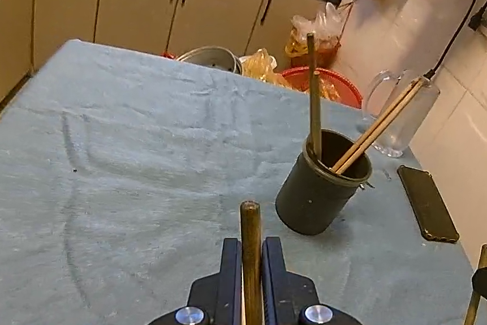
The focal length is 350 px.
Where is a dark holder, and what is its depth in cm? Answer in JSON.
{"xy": [313, 195], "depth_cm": 36.2}
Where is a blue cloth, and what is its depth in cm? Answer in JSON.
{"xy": [106, 188], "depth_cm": 35.6}
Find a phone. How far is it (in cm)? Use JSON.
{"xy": [436, 223], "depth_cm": 48.3}
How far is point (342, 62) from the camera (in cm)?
131.5
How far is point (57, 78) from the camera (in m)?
0.472
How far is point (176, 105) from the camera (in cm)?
51.5
